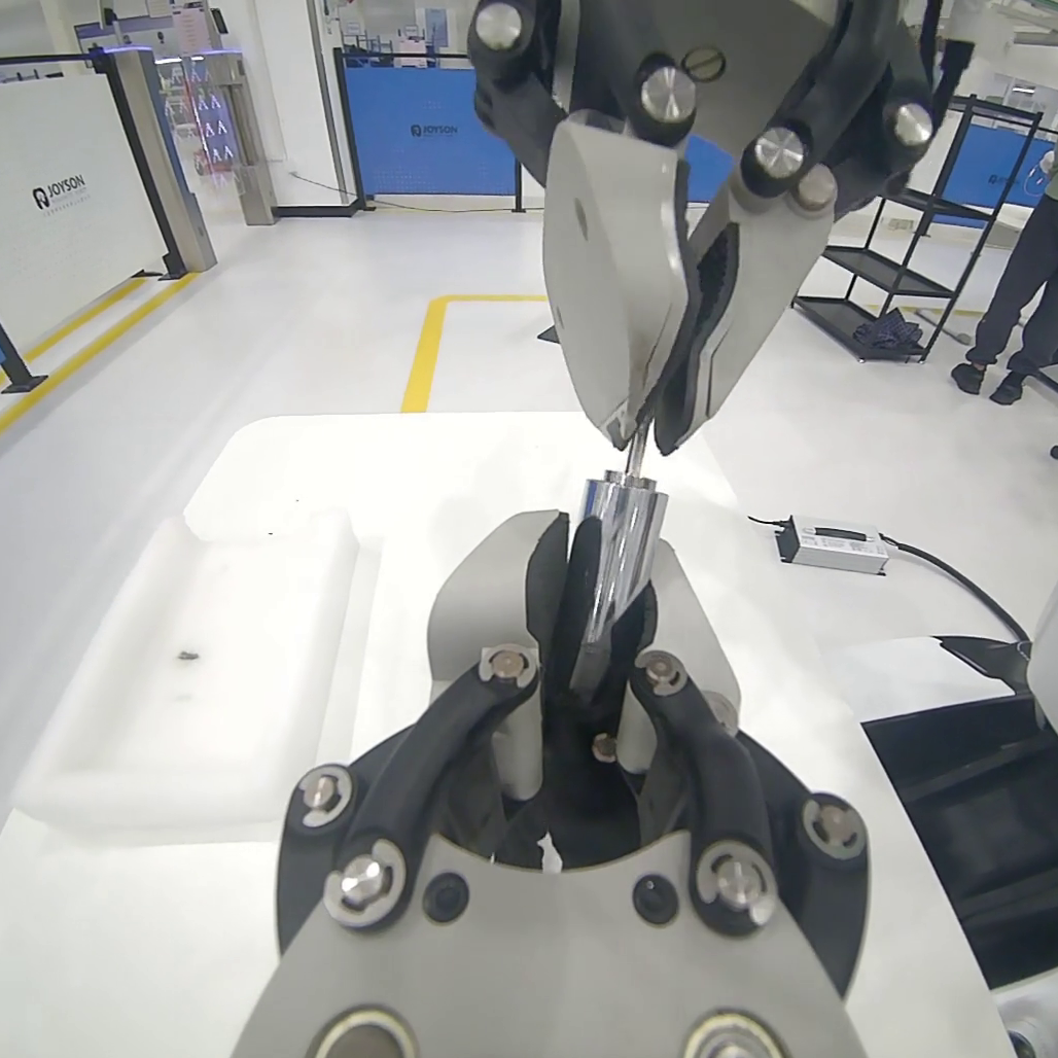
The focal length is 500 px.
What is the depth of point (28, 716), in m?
0.948
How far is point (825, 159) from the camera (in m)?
0.091
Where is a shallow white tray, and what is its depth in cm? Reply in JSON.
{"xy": [185, 726], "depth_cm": 33.1}
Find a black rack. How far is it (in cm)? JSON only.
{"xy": [839, 318], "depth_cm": 265.1}
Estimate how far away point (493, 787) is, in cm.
8.6
